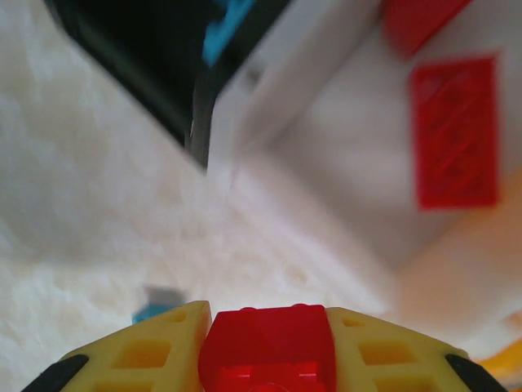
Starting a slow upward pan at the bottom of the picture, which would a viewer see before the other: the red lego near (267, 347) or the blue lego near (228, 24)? the red lego
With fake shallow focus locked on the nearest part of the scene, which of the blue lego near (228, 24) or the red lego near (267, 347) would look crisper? the red lego
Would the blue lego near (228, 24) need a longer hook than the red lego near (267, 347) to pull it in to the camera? yes
